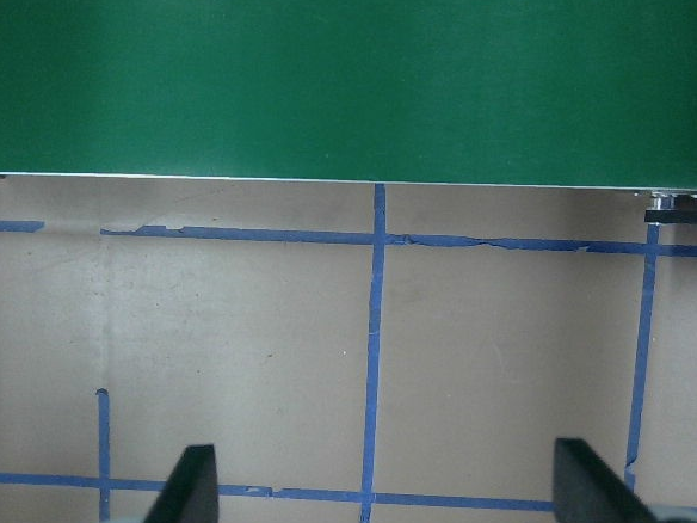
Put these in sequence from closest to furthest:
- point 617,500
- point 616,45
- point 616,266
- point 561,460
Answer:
point 617,500 → point 561,460 → point 616,45 → point 616,266

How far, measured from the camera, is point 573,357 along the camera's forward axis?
0.499 m

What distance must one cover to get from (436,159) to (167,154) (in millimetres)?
200

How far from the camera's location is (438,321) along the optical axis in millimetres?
498

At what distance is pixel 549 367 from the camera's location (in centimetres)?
50.1

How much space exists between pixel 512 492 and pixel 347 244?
27.4 centimetres

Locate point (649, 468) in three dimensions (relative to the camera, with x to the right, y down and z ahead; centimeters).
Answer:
(27.4, 18.8, 50.9)

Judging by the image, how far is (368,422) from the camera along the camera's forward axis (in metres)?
0.509

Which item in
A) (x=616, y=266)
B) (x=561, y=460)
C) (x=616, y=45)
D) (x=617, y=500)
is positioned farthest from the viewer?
(x=616, y=266)

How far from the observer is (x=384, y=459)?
513mm

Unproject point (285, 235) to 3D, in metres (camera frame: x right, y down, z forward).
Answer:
(-0.056, -0.023, 0.493)

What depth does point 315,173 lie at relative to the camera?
0.412 metres

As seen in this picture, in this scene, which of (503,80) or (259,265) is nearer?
(503,80)

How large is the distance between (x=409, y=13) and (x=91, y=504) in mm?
515

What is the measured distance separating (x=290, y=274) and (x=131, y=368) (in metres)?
0.171

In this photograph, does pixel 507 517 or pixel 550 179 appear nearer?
pixel 550 179

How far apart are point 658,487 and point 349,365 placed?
0.304m

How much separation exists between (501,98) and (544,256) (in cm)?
15.5

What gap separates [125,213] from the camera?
49.2cm

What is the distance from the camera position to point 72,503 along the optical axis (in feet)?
1.716

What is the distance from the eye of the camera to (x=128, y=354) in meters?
0.506

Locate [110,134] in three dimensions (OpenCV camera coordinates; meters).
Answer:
(-0.179, -0.095, 0.413)

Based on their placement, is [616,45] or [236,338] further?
[236,338]
